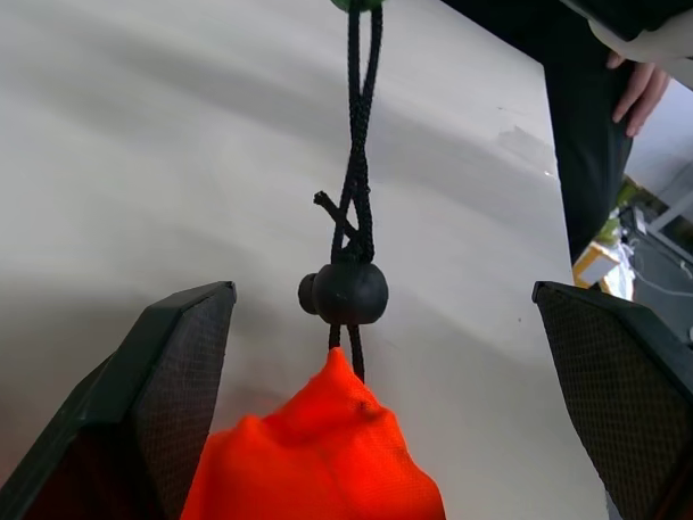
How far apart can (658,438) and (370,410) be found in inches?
2.27

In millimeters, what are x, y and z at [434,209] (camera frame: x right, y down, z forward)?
(46, -27, 240)

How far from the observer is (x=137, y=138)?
0.176 meters

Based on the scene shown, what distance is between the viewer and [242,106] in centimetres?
22.2

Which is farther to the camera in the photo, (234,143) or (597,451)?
(234,143)

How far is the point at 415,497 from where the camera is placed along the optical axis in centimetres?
9.5

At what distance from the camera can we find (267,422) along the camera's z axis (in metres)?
0.107

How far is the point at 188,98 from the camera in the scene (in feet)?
0.680

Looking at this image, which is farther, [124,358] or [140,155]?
[140,155]

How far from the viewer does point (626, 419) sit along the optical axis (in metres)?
0.070

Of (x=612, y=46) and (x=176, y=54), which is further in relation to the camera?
(x=176, y=54)

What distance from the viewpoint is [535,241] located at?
0.884 feet

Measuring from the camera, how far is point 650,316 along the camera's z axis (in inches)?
2.91

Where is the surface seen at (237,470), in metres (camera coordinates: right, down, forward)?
(-0.023, 0.045, 0.095)

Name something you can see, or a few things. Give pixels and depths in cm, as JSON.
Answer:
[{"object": "round stopper", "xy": [345, 292], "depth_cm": 12.1}]

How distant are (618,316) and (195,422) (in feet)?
0.241

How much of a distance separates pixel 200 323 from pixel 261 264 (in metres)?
0.082

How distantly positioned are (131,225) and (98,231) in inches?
0.41
